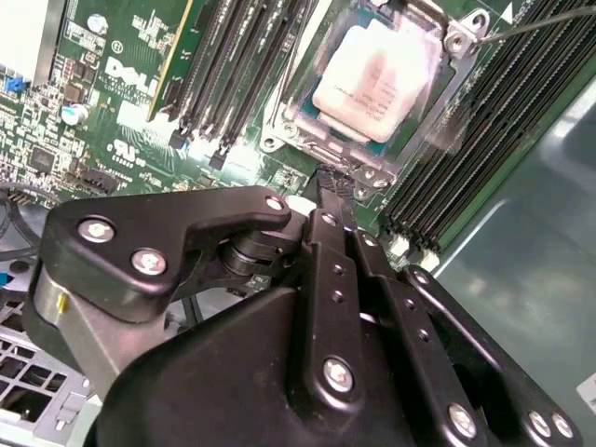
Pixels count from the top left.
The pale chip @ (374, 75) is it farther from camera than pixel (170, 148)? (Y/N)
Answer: N
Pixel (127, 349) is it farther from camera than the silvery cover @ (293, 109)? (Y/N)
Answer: N
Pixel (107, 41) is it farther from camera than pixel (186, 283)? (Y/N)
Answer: Y
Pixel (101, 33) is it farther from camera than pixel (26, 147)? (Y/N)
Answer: N
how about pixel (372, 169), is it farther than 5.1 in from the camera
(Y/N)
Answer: Y
